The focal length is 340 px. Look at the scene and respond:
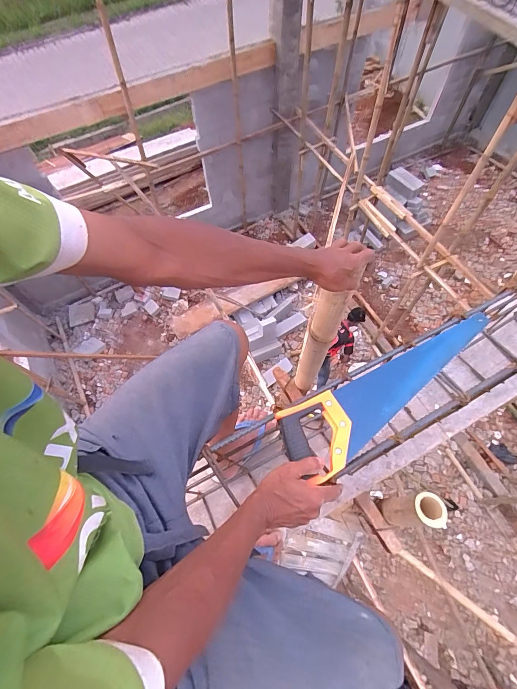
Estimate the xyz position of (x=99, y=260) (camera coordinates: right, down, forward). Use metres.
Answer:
(-0.144, -0.075, 0.307)

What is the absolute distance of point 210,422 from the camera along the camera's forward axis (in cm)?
55.0

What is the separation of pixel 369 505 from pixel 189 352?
77.9 cm

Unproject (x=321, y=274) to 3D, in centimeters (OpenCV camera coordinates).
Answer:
(9.2, -10.3, 50.0)

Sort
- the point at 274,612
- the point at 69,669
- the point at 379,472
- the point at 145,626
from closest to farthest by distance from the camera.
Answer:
the point at 69,669 → the point at 145,626 → the point at 274,612 → the point at 379,472

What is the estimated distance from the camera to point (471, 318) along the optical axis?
0.64 metres

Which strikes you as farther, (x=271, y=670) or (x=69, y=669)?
(x=271, y=670)

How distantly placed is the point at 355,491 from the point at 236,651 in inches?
26.21

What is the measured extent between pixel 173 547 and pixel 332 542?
1901 millimetres

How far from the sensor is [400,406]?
55.8 centimetres

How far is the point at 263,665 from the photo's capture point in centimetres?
38.2

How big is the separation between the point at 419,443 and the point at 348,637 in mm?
701

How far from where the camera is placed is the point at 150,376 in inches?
21.63

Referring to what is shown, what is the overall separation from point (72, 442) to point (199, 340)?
1.005 ft

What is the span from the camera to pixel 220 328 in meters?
0.65

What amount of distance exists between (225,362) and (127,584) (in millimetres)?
361

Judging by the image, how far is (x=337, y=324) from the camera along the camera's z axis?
0.71 m

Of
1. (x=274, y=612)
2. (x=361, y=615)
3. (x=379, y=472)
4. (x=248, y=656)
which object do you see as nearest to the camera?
(x=248, y=656)

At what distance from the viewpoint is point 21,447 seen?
25.0cm

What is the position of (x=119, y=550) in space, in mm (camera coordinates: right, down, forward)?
(-124, 183, 303)

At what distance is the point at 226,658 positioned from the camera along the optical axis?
1.219 ft

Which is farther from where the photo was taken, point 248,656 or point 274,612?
point 274,612

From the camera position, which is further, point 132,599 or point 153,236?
point 153,236
